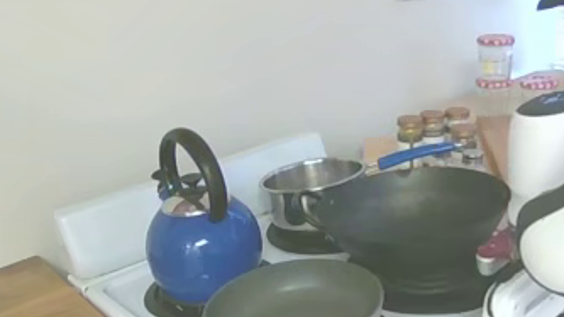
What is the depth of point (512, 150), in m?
0.650
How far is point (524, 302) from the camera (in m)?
0.680
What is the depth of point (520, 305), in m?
0.677
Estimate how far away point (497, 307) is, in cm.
67.6
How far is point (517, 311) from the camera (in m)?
0.675
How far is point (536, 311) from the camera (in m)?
0.701
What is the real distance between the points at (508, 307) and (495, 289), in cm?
2.3
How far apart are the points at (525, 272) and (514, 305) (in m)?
0.043
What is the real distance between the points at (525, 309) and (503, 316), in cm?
3.4
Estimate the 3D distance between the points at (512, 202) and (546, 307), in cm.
12.4
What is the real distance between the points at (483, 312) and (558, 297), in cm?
9.3
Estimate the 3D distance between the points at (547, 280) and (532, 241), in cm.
3.5
